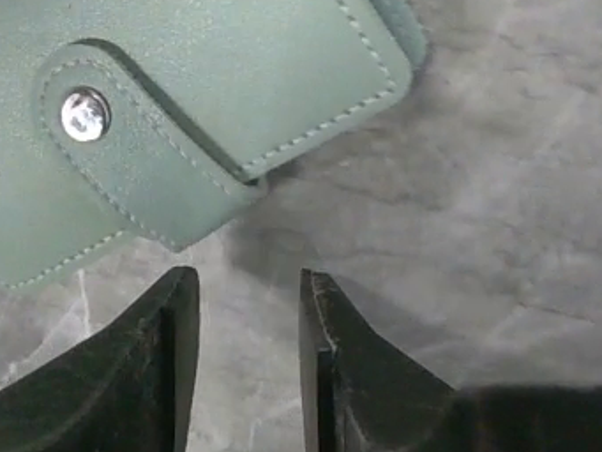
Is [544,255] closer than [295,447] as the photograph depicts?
Yes

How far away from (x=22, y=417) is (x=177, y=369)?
5.2 cm

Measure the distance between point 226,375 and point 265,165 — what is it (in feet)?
0.190

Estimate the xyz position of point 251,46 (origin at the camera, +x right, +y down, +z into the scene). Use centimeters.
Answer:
(-0.8, -3.0, 12.7)

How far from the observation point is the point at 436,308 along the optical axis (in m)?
0.154

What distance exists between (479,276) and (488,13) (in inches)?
1.96

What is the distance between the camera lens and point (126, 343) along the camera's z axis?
4.10 inches

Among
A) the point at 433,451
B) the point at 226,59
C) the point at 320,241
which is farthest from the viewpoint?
the point at 320,241

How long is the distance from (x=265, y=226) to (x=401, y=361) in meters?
0.066

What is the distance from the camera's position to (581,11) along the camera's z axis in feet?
0.421

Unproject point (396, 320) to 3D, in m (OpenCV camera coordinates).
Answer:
(0.019, 0.019, 0.158)

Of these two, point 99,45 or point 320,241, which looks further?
point 320,241

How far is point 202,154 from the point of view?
0.136 meters

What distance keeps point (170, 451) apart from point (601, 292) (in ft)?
0.273

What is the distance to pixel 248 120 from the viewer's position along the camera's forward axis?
13.4cm

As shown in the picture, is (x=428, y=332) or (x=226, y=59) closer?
(x=226, y=59)

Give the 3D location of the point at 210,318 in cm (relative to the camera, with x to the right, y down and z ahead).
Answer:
(-2.0, 2.0, 17.0)

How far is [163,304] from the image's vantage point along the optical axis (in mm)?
122

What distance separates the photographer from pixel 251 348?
17.0cm

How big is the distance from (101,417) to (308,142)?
0.069m

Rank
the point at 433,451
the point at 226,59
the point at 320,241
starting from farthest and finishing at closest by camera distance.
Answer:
the point at 320,241 → the point at 226,59 → the point at 433,451

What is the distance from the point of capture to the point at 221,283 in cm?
16.6

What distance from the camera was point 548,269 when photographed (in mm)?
146
